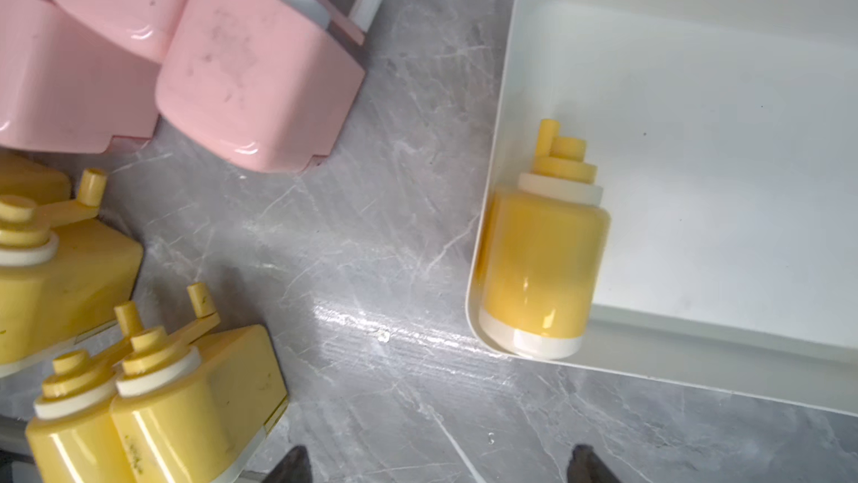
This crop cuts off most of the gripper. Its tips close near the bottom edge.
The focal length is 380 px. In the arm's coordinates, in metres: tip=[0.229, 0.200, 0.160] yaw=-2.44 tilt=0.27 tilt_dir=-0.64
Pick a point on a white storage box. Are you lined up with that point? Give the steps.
White storage box: at (773, 103)
Spot straight below the gripper: (457, 287)
Offset right in the image: about 0.173 m
Offset up in the image: about 0.104 m
Image right, in the arm's axes = (cos(yaw), sin(yaw)) = (cos(-2.44), sin(-2.44)) = (-0.764, -0.645)
Image up, in the arm's axes = (-sin(yaw), cos(yaw)) = (0.645, -0.764)
Move = offset right * image right + offset up * image up = 0.173 * (-0.764, -0.645) + 0.104 * (0.645, -0.764) = (-0.065, -0.191) m
Goal = tip + move = (0.229, 0.200) + (-0.065, -0.191) = (0.164, 0.009) m
Length of the move = sqrt((-0.065)^2 + (-0.191)^2) = 0.202 m
Lined up (within 0.02 m)? 0.202 >= 0.02, so no
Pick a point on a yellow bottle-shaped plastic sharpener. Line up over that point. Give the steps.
Yellow bottle-shaped plastic sharpener: at (546, 222)
Spot straight below the gripper: (457, 287)
Offset right in the image: about 0.035 m
Offset up in the image: about 0.051 m
Image right, in the arm's axes = (cos(yaw), sin(yaw)) = (cos(-2.44), sin(-2.44)) = (-0.764, -0.645)
Image up, in the arm's axes = (-sin(yaw), cos(yaw)) = (0.645, -0.764)
Move = offset right * image right + offset up * image up = 0.035 * (-0.764, -0.645) + 0.051 * (0.645, -0.764) = (0.006, -0.062) m
Goal = tip + move = (0.229, 0.200) + (0.006, -0.062) = (0.235, 0.138) m
Length of the move = sqrt(0.006^2 + (-0.062)^2) = 0.062 m
Already lined up (within 0.02 m)? 0.062 >= 0.02, so no
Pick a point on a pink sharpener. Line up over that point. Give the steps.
Pink sharpener: at (260, 82)
Spot straight below the gripper: (457, 287)
Offset right in the image: about -0.076 m
Offset up in the image: about 0.099 m
Image right, in the arm's axes = (cos(yaw), sin(yaw)) = (cos(-2.44), sin(-2.44)) = (-0.764, -0.645)
Image up, in the arm's axes = (-sin(yaw), cos(yaw)) = (0.645, -0.764)
Move = offset right * image right + offset up * image up = -0.076 * (-0.764, -0.645) + 0.099 * (0.645, -0.764) = (0.122, -0.027) m
Goal = tip + move = (0.229, 0.200) + (0.122, -0.027) = (0.351, 0.173) m
Length of the move = sqrt(0.122^2 + (-0.027)^2) = 0.125 m
Already lined up (within 0.02 m)? 0.125 >= 0.02, so no
